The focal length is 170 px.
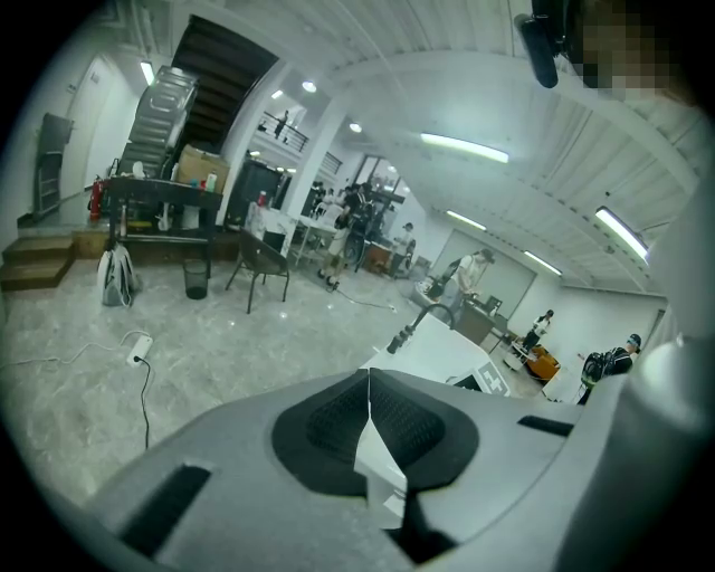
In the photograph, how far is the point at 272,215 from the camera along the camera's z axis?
1616mm

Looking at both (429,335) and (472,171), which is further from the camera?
(472,171)

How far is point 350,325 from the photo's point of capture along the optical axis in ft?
6.159

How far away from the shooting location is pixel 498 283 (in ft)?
13.637

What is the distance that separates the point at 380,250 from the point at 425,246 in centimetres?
159.7

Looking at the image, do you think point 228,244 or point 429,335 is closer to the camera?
point 429,335

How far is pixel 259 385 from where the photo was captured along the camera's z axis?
0.836m

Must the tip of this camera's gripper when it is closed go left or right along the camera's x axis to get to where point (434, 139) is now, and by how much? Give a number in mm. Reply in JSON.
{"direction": "right", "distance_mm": 920}

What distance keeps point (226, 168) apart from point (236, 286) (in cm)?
131.5

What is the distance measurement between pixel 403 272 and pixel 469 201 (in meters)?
2.703

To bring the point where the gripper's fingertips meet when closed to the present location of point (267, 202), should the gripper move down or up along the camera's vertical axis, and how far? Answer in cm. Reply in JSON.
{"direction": "up", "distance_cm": 111.7}

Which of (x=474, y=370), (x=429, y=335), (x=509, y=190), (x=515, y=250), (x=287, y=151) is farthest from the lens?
(x=287, y=151)

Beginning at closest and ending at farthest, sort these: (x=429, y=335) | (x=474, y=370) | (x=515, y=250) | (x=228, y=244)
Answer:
1. (x=474, y=370)
2. (x=429, y=335)
3. (x=228, y=244)
4. (x=515, y=250)

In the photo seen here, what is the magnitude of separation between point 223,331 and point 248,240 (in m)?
0.714

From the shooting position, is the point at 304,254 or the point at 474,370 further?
the point at 304,254

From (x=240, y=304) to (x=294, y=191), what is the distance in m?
1.669

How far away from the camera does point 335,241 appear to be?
234.5cm

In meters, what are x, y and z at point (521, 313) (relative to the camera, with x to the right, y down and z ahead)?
(4.799, 0.803, 4.029)

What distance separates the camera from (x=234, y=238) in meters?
1.831

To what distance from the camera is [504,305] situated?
13.440 ft

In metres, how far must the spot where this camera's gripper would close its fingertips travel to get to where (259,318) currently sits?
1.518

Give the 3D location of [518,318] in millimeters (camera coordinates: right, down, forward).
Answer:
(4756, 980, 4069)

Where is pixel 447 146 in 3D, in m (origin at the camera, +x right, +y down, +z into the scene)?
(1.364, -2.291, 2.122)

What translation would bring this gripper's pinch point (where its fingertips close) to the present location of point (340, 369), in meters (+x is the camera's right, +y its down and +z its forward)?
(-0.195, 0.601, 1.151)

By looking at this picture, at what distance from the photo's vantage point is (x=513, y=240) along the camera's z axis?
3.589 metres

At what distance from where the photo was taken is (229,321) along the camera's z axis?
111.8 centimetres

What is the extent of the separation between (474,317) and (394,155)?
3.504 m
